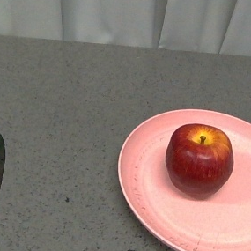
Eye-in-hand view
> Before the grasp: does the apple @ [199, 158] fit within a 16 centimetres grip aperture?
yes
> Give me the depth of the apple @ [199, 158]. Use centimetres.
about 37.6 centimetres
